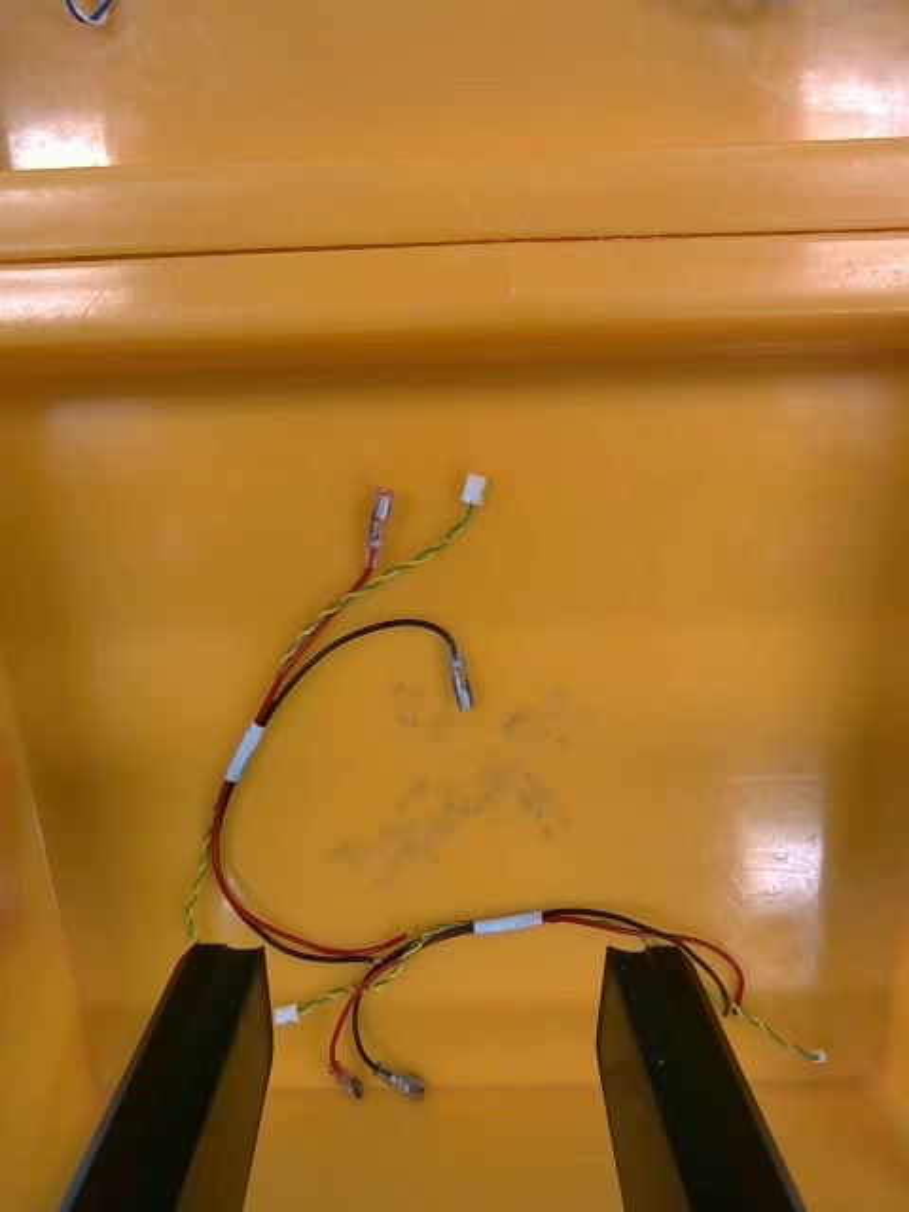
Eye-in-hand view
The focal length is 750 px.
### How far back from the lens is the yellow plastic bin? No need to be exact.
14 cm

